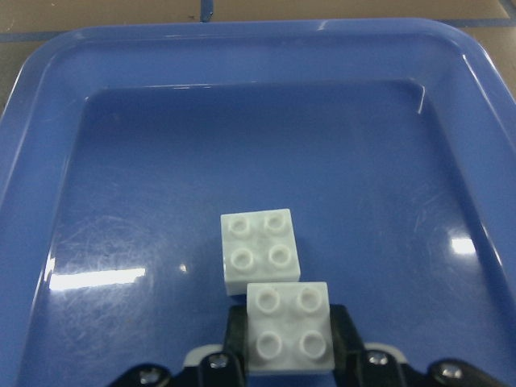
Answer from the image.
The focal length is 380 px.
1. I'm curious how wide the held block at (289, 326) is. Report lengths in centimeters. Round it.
3 centimeters
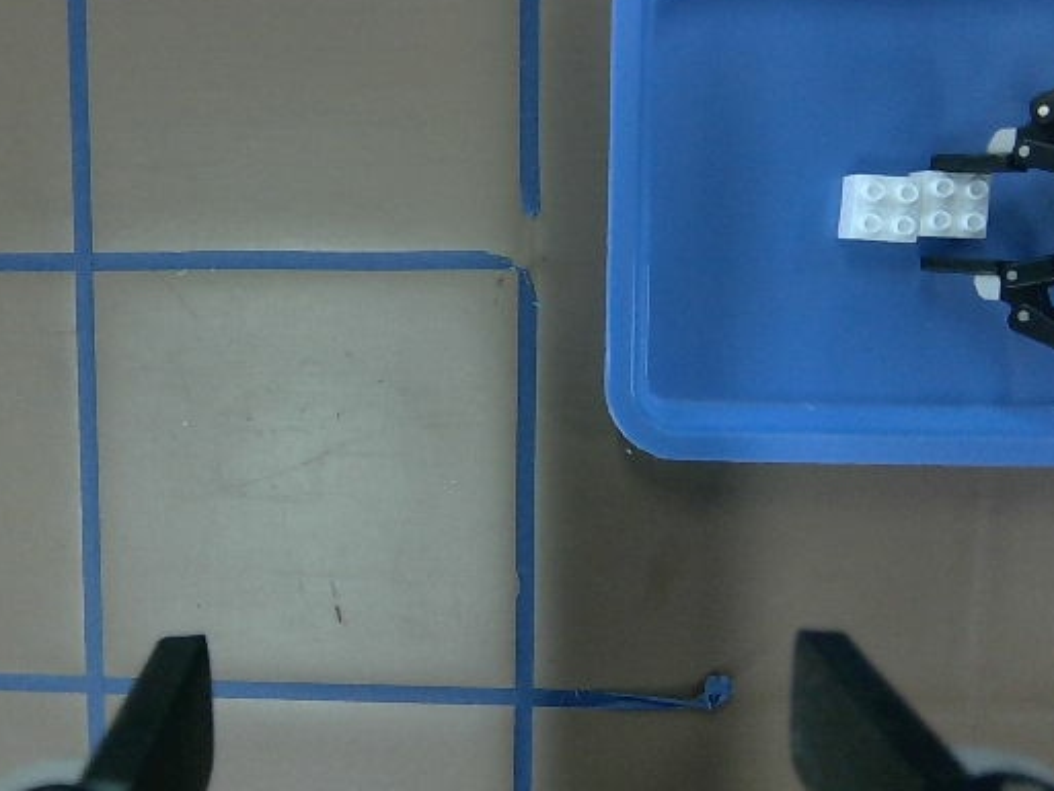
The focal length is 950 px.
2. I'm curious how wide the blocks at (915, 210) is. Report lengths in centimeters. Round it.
3 centimeters
